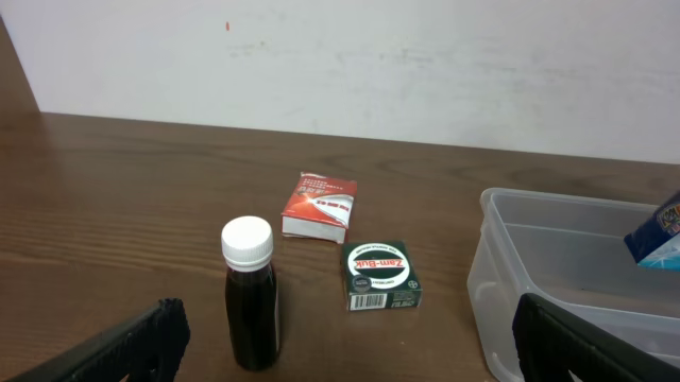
1. Relative to the gripper's fingertips, which is farther away, the bottle or the dark green Zam-Buk box seen at (380, 280)?
the dark green Zam-Buk box
2. Toward which side of the photo does the blue packet have to be moved to sit in line with the gripper?
left
3. Say the robot moves its gripper 6 cm forward in the direction it's pointing. Would the fingertips end up short of where they'd be level with the blue packet? (yes/no)
yes
